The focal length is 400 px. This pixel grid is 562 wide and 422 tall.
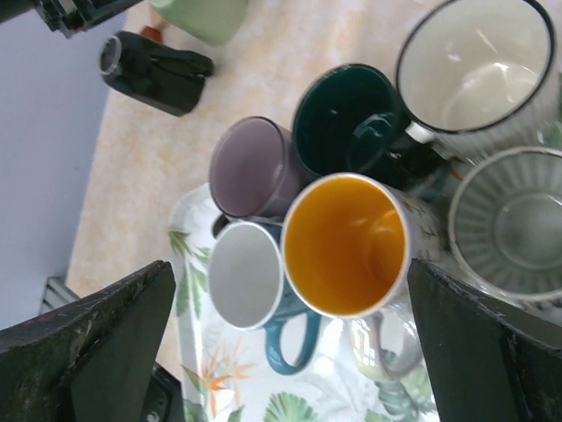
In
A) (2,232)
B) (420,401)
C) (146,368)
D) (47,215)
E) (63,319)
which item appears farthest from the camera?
(47,215)

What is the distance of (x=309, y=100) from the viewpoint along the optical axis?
317mm

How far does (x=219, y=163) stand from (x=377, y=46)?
0.622 ft

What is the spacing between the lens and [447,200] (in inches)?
12.64

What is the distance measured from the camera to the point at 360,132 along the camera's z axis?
1.190 ft

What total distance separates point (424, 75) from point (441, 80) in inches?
1.25

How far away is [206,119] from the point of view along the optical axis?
53.2 centimetres

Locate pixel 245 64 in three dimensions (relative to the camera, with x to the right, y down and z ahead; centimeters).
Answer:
(-4.3, -18.0, 49.8)

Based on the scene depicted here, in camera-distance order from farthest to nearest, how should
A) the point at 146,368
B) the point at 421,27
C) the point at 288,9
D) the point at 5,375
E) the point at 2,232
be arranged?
the point at 2,232, the point at 288,9, the point at 421,27, the point at 146,368, the point at 5,375

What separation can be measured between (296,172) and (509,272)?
0.173 metres

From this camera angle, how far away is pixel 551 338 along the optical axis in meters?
0.075

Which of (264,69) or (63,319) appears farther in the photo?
(264,69)

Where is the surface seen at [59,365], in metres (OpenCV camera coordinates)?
(-0.043, 0.030, 0.080)

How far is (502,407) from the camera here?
7.9cm

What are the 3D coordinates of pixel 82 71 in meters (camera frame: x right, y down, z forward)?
(-0.348, -0.246, 0.719)

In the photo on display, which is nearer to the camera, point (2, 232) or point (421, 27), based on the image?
point (421, 27)

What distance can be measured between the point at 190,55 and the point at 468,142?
1.220ft

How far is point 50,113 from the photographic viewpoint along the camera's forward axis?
0.701 metres

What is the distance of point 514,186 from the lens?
0.885 feet

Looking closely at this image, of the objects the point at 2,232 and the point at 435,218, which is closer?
the point at 435,218

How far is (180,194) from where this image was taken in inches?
21.59

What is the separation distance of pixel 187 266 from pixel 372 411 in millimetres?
283
